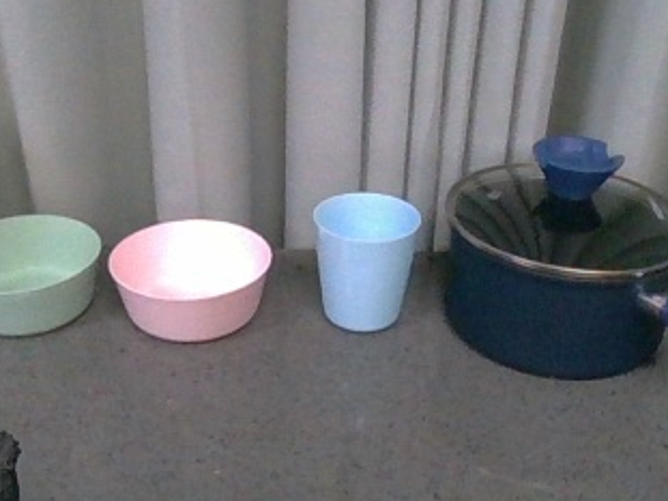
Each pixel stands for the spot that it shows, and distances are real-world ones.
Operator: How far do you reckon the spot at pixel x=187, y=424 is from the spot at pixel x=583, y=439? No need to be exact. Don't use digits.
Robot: Twenty-four centimetres
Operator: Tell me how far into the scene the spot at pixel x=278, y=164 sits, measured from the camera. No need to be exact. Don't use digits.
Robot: Seventy-two centimetres
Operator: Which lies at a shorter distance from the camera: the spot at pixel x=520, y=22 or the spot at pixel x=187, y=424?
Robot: The spot at pixel x=187, y=424
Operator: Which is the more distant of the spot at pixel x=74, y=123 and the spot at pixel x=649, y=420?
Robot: The spot at pixel x=74, y=123
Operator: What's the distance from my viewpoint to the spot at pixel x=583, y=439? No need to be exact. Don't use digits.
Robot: Fifty-two centimetres
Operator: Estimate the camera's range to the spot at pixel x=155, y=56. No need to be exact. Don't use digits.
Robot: Sixty-three centimetres
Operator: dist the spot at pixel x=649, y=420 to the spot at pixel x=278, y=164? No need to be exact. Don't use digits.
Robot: Thirty-five centimetres
